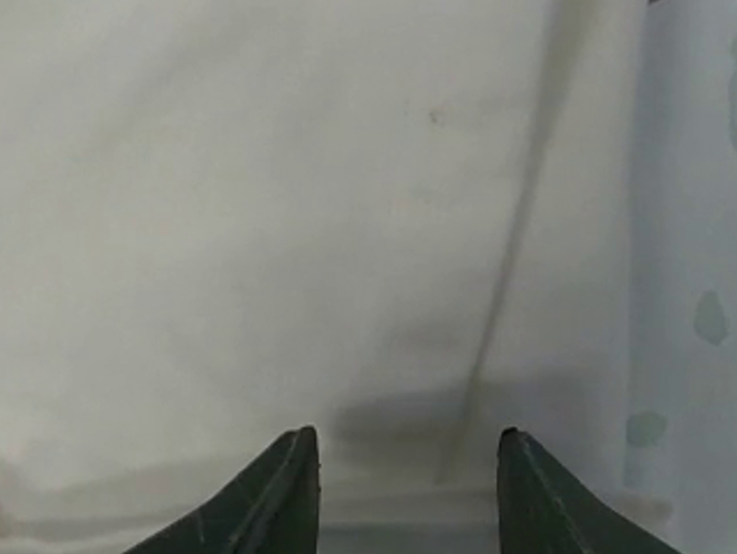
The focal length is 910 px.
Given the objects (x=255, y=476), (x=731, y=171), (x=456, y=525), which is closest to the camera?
(x=255, y=476)

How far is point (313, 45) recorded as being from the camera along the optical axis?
6.12 inches

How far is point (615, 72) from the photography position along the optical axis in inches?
5.57

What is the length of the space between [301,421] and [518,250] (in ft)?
0.171

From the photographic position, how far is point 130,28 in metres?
0.165

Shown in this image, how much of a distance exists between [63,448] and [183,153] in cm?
6.7

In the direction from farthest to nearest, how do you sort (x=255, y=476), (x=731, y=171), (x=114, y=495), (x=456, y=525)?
(x=114, y=495) → (x=456, y=525) → (x=731, y=171) → (x=255, y=476)

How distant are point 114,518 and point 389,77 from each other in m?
0.101

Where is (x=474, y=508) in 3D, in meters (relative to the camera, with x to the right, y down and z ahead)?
(0.019, 0.042, 0.160)

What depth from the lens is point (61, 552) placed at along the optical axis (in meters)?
0.177

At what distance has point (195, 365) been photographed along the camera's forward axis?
17.5 centimetres

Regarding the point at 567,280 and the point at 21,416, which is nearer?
the point at 567,280

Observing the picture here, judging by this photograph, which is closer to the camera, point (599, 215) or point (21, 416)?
point (599, 215)

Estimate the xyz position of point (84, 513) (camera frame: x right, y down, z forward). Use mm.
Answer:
(-57, 48, 182)

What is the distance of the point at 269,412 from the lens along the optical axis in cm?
17.2

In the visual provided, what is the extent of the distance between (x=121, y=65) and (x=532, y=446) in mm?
99

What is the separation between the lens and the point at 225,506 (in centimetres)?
10.6

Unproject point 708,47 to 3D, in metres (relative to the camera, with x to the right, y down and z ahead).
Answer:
(0.052, -0.035, 0.138)

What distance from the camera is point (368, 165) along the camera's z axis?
0.157 m

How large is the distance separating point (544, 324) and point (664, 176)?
31mm

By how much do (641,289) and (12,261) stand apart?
0.120 metres

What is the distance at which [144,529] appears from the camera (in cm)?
17.7

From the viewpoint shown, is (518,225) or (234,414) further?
(234,414)
